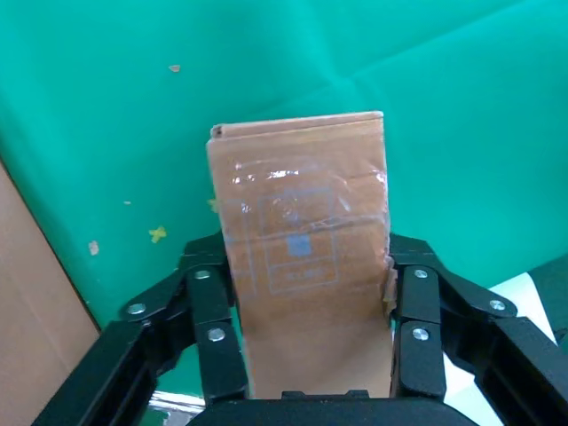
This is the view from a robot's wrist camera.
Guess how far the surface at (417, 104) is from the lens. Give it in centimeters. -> Around 22.9 centimeters.
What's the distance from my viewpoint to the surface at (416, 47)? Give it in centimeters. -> It's roughly 22.1 centimeters from the lens.
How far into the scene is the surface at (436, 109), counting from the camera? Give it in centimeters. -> The surface at (436, 109) sits about 23.2 centimeters away.
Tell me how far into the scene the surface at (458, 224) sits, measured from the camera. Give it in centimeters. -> Its depth is about 25.6 centimeters.
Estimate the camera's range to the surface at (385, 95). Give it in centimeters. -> Approximately 22.6 centimeters.
